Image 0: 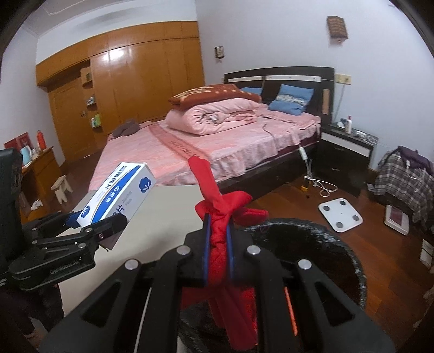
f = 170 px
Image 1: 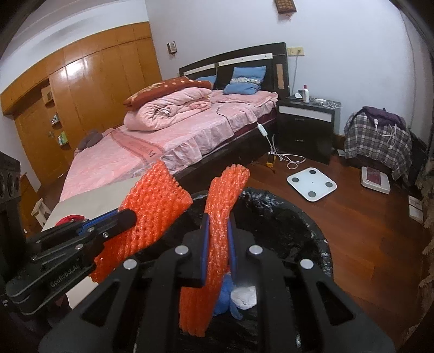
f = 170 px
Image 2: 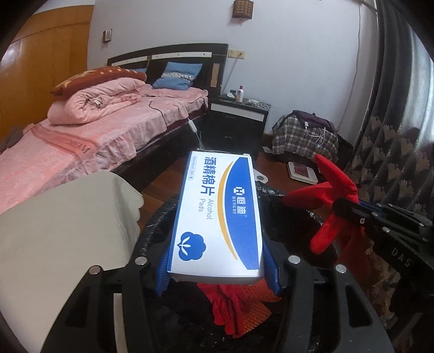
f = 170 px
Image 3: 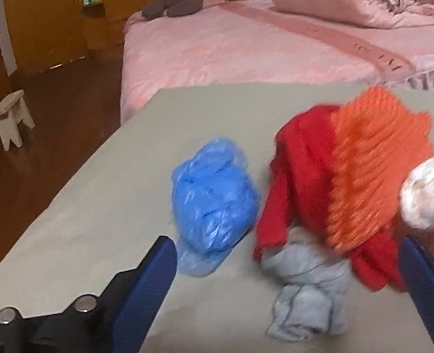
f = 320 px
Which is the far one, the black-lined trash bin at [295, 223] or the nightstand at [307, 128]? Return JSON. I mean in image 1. {"estimate": "nightstand"}
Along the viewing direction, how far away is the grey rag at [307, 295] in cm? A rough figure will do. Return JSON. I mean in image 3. {"estimate_cm": 16}
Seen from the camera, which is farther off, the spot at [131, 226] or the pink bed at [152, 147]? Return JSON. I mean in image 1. {"estimate": "pink bed at [152, 147]"}
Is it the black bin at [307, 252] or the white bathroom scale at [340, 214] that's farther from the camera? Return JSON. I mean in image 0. {"estimate": "white bathroom scale"}
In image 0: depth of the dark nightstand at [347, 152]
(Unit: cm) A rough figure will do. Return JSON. {"estimate_cm": 99}
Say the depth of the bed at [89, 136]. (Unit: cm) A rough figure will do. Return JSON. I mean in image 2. {"estimate_cm": 63}
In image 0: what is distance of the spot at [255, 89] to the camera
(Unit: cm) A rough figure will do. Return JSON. {"estimate_cm": 197}
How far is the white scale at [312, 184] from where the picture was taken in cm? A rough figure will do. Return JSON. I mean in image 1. {"estimate_cm": 100}
